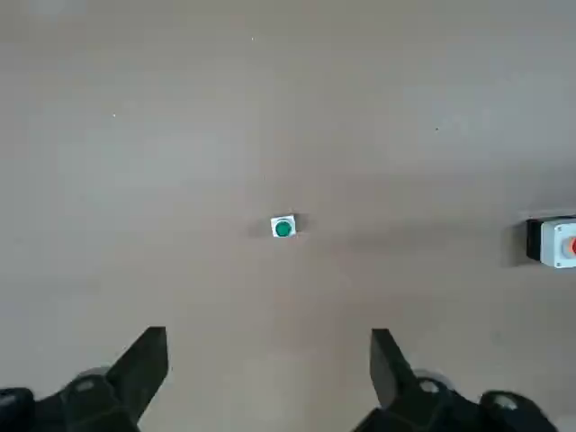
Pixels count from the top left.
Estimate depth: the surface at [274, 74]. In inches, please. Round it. 22 inches from the camera.
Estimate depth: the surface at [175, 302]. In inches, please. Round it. 24 inches from the camera.
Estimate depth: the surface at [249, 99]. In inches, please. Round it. 23 inches from the camera.
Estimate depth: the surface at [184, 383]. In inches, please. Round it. 25 inches from the camera.
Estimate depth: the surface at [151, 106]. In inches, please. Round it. 23 inches from the camera.
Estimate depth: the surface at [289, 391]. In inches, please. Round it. 25 inches from the camera.
